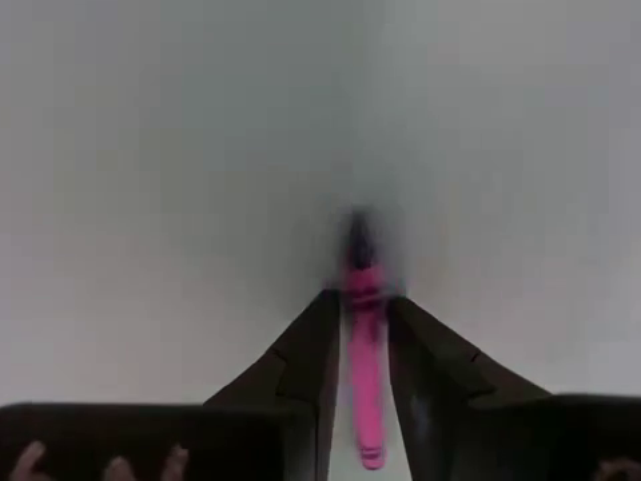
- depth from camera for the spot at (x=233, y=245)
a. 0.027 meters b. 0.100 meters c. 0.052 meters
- b
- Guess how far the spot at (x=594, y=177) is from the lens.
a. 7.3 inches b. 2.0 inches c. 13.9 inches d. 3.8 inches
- d
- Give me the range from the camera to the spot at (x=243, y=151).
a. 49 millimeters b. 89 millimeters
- b
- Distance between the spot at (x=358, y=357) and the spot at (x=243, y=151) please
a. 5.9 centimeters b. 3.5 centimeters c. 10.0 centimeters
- a
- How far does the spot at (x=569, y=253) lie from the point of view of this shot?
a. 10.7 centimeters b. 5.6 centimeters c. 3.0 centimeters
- a
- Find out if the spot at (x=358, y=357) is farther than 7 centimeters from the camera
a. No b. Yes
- b
